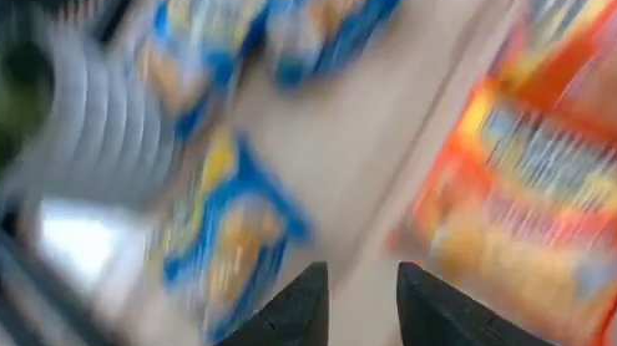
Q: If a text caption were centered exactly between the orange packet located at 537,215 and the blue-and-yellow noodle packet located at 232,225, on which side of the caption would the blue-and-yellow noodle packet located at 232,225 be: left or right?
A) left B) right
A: A) left
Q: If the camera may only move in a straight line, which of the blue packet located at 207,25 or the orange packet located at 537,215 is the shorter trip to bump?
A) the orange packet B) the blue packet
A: A) the orange packet
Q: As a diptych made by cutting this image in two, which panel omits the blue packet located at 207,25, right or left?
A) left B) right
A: B) right
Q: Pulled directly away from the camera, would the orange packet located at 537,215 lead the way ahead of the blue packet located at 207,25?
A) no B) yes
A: A) no
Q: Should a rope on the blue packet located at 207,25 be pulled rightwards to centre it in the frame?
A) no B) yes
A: B) yes
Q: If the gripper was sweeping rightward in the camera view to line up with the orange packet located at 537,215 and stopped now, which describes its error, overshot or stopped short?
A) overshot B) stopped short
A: B) stopped short
